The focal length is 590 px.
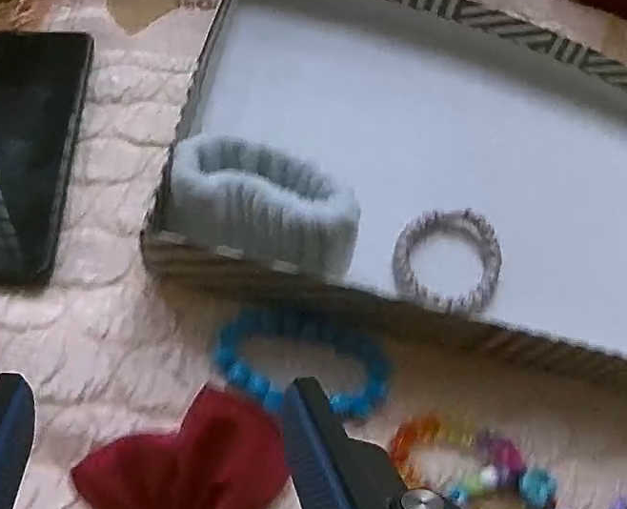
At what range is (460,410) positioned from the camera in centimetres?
24.7

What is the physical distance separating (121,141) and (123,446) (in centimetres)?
15.5

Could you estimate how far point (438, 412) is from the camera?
24.5 centimetres

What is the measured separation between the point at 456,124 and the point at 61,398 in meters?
0.256

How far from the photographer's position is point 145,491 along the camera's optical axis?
18.1cm

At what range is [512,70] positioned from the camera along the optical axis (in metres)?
0.370

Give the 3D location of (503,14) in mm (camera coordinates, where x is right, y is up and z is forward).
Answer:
(133, 152, 351)

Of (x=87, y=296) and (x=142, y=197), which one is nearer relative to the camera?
(x=87, y=296)

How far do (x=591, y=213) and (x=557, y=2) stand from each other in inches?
7.40

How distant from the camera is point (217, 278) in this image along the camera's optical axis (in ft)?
0.755

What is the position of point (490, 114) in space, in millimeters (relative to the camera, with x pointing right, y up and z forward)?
(112, 83, 344)

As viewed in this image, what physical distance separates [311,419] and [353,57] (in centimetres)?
27.7

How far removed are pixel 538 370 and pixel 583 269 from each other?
7.2 cm

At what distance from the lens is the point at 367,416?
0.236m

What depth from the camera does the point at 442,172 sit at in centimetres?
31.0

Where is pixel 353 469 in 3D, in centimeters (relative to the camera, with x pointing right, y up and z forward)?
(0.8, -3.5, 9.3)

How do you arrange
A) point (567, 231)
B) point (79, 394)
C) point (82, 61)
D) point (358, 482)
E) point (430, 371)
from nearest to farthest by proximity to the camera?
point (358, 482) < point (79, 394) < point (430, 371) < point (82, 61) < point (567, 231)

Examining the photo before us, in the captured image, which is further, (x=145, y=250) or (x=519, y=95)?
(x=519, y=95)

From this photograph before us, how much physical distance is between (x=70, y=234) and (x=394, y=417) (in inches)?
6.35

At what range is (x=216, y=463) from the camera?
0.200m

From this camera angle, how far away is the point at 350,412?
0.231 metres

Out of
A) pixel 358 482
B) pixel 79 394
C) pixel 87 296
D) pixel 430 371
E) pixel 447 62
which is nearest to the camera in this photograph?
pixel 358 482

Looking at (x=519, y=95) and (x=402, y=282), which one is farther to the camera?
(x=519, y=95)
